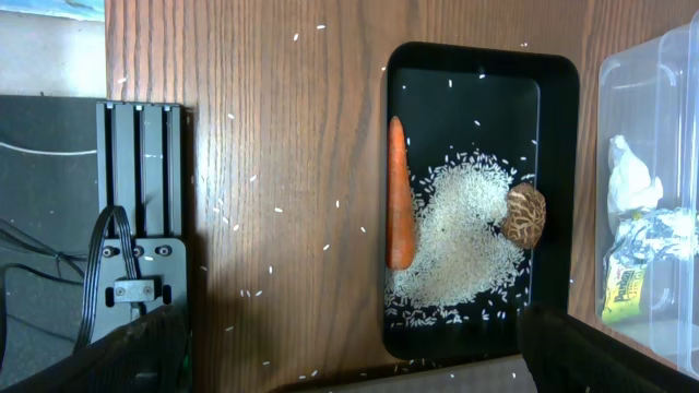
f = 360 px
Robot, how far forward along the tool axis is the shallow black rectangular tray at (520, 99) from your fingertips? Roughly 28.7 centimetres.
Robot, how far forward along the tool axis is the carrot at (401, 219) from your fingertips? Roughly 19.8 centimetres.
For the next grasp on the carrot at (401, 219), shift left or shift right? Hmm, right.
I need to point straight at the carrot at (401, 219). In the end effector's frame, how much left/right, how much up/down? Move the gripper 4.3 centimetres right and 8.1 centimetres down.
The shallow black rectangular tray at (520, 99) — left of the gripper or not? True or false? False.
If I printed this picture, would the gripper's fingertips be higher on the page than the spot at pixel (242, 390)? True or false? True.
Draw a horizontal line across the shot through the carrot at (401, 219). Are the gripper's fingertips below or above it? In the shot, the gripper's fingertips are below the carrot at (401, 219).
